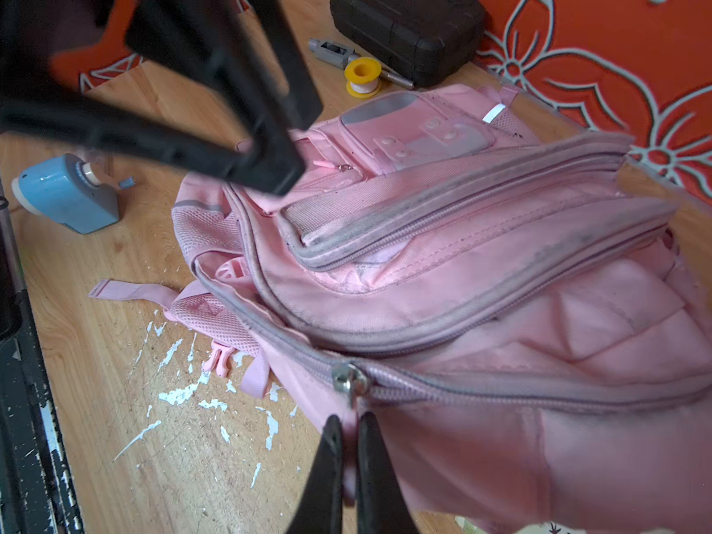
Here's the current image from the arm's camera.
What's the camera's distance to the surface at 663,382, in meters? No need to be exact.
roughly 0.10 meters
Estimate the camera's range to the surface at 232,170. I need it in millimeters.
roughly 85 millimeters
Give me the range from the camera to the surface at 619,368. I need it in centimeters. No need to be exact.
roughly 11 centimeters
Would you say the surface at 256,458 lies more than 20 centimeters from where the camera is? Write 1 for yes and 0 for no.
1
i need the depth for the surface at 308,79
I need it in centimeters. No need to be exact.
roughly 12 centimeters
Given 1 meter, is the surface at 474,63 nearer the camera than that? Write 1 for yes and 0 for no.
1
